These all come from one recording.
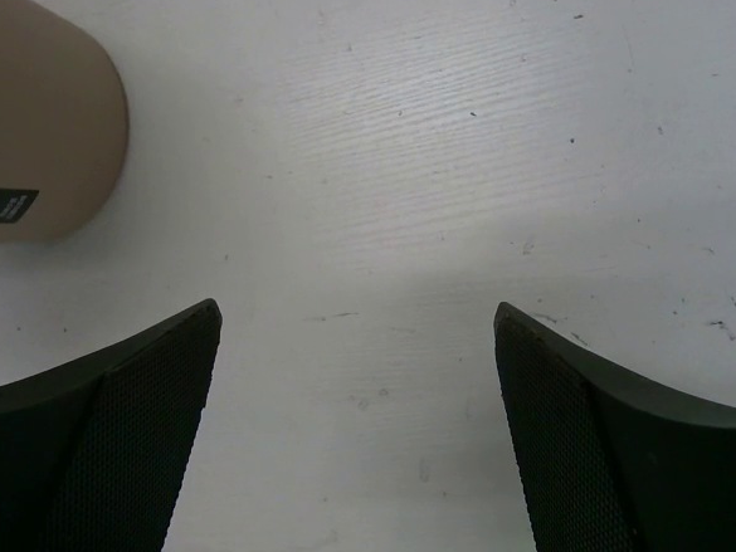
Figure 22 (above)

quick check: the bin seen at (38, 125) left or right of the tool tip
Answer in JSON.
{"answer": "left"}
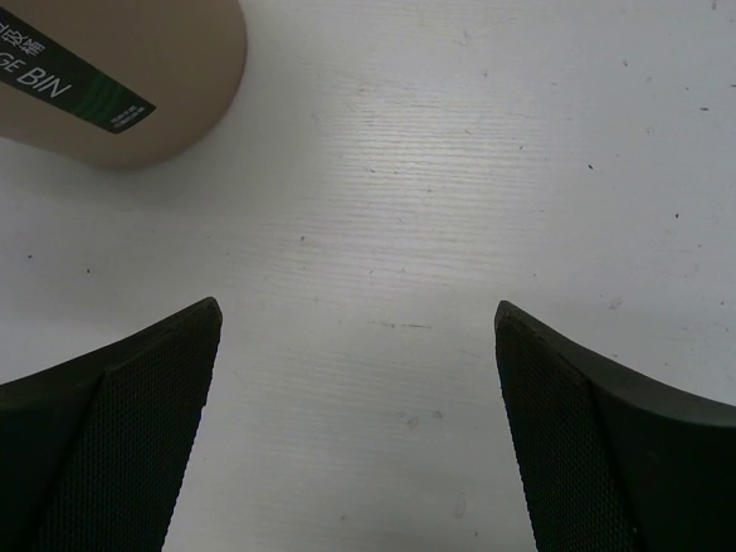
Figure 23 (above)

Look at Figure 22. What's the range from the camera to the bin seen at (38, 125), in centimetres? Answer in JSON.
{"answer_cm": 25.5}
